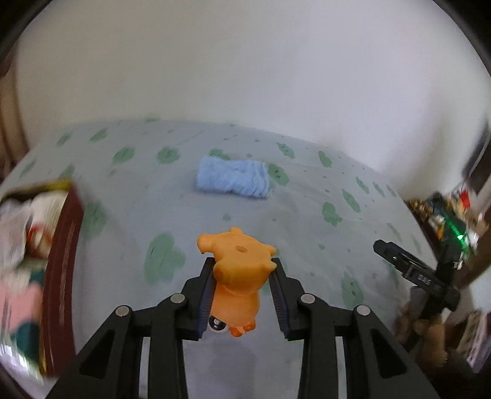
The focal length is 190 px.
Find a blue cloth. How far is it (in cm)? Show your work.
Pixel: (233, 181)
Edge pixels: (196, 172), (270, 180)
Size in the image = √((270 − 196)² + (180 − 172)²) = 74 px
Physical size ≈ 11.3 cm
Depth = focal length × physical size / size in the image = 190 × 11.3 / 74 = 29.0 cm
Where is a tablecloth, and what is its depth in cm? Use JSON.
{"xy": [307, 215], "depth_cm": 28.8}
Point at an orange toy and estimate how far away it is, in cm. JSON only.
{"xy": [238, 276], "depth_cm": 9.7}
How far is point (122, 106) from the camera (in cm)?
35.7
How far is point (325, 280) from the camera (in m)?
0.21
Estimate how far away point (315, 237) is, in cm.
26.0
